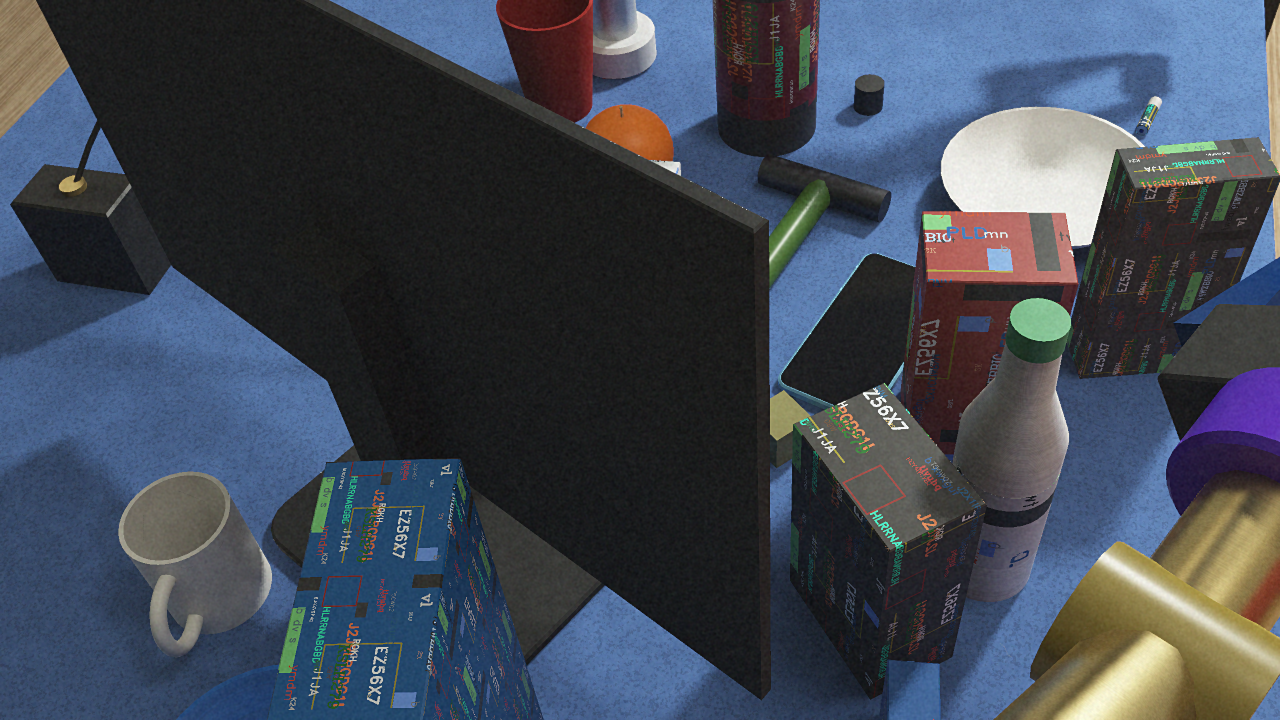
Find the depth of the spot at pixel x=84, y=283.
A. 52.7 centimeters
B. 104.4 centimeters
B. 104.4 centimeters
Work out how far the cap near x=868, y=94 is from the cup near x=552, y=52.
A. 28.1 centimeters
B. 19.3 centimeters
A. 28.1 centimeters
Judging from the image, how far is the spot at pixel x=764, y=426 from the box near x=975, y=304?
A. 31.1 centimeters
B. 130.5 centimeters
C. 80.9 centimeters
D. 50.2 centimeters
A. 31.1 centimeters
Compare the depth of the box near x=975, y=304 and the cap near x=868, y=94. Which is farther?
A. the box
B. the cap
B. the cap
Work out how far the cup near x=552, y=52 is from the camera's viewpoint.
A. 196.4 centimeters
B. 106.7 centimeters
B. 106.7 centimeters
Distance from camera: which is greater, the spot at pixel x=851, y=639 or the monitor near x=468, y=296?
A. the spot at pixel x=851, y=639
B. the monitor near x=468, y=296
A. the spot at pixel x=851, y=639
